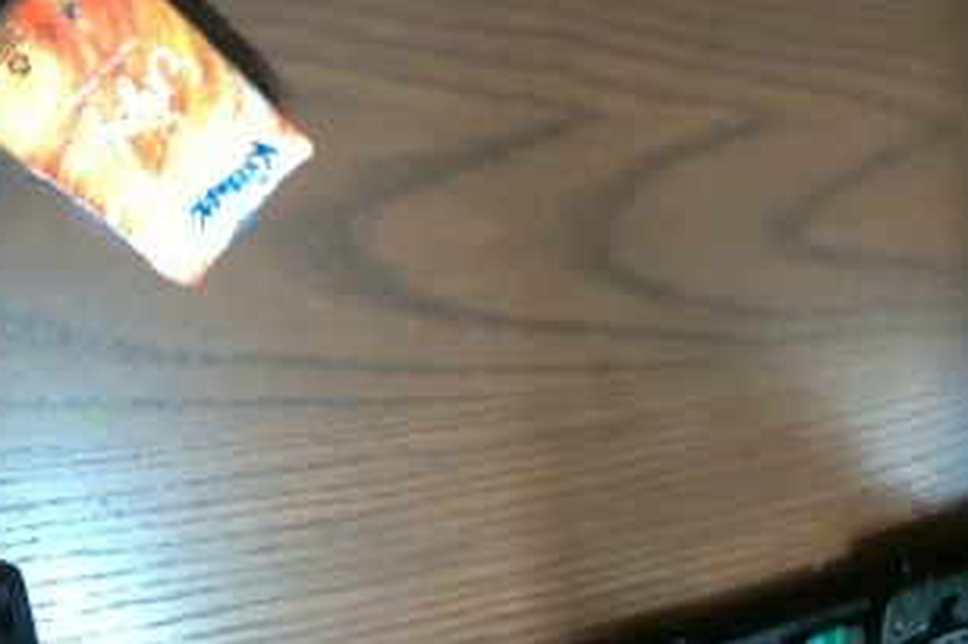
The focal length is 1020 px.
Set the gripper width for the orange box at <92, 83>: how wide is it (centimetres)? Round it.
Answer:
5 centimetres
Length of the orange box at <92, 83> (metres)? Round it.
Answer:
0.07 metres
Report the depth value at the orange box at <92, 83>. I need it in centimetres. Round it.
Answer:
23 centimetres
